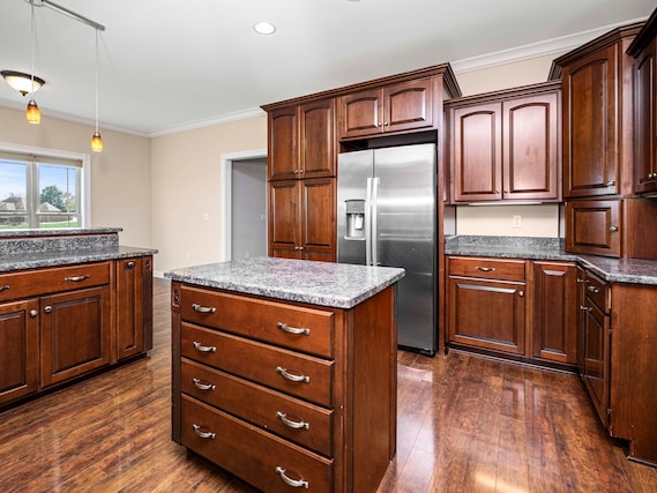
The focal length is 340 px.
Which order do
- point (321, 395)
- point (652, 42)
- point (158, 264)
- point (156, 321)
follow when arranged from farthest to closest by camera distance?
point (158, 264) → point (156, 321) → point (652, 42) → point (321, 395)

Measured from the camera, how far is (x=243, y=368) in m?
1.36

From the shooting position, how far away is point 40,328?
2074mm

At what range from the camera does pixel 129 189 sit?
20.3 feet

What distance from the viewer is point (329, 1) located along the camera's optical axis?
249 cm

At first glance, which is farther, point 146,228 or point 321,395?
point 146,228

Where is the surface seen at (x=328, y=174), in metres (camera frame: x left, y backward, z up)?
(0.00, -3.32, 0.69)

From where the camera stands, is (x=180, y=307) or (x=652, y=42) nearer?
(x=180, y=307)

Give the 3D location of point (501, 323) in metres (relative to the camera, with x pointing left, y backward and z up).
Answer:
(-1.37, -2.75, -0.61)

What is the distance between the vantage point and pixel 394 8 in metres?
2.57

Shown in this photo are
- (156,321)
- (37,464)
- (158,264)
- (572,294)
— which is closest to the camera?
(37,464)

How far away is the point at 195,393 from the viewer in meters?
1.53

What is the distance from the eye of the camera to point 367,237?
10.2 ft

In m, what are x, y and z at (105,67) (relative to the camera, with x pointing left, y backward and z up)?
(2.39, -3.65, 1.92)

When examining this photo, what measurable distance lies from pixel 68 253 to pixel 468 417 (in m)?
2.91

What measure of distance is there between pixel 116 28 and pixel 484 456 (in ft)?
13.2

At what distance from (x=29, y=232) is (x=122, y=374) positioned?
1.19 m

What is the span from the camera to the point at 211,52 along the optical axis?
10.8 feet

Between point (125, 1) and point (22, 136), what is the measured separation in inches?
148

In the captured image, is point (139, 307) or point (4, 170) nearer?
point (139, 307)

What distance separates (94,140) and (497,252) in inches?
150

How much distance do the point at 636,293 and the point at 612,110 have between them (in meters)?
1.36

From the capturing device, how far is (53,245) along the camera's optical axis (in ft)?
8.09
